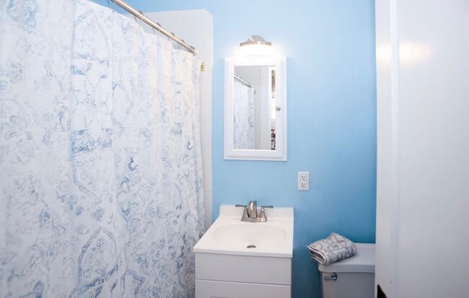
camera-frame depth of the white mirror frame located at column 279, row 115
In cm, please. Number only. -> 188.1
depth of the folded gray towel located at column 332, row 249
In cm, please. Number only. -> 166.3
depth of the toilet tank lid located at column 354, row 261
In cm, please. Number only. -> 163.7
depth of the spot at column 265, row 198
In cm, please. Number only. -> 191.7
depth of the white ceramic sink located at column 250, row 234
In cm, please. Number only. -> 183.1
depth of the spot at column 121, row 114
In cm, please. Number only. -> 129.3
